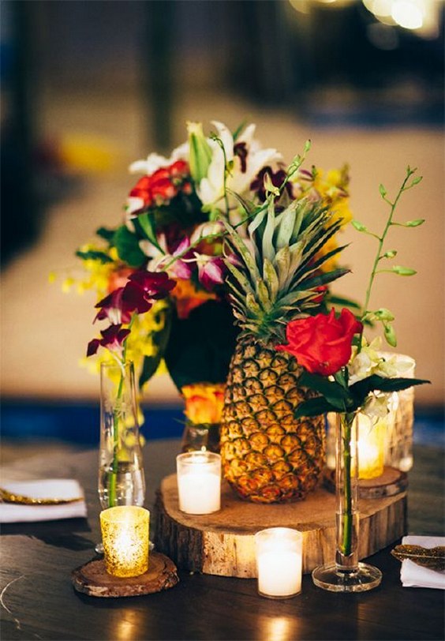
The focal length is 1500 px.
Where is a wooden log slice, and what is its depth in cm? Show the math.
Pixel: (247, 519)
Opposite edges: (155, 536), (405, 522)
Apparent span = √((405 − 155)² + (536 − 522)²) = 250 px
Actual span ≈ 25.3 cm
Distance from the camera = focal length × actual span / apparent span = 1500 × 25.3 / 250 = 151.8 cm
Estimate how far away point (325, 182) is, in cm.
169.7
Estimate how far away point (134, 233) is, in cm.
168.3
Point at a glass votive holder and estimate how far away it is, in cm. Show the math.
Pixel: (279, 562)
Opposite edges: (278, 527), (279, 597)
Apparent span = √((279 − 278)² + (597 − 527)²) = 70 px
Actual span ≈ 6.6 cm
Distance from the camera = focal length × actual span / apparent span = 1500 × 6.6 / 70 = 141.4 cm
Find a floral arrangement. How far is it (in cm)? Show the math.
Pixel: (352, 387)
Opposite edges: (333, 586), (380, 185)
Apparent span = √((380 − 333)² + (586 − 185)²) = 404 px
Actual span ≈ 37.3 cm
Distance from the camera = focal length × actual span / apparent span = 1500 × 37.3 / 404 = 138.5 cm
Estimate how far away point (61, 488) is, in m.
1.742
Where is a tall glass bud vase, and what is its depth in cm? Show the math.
Pixel: (347, 519)
Opposite edges: (347, 414), (347, 590)
Apparent span = 590 − 414 = 176 px
Actual span ≈ 16.8 cm
Distance from the camera = focal length × actual span / apparent span = 1500 × 16.8 / 176 = 143.2 cm
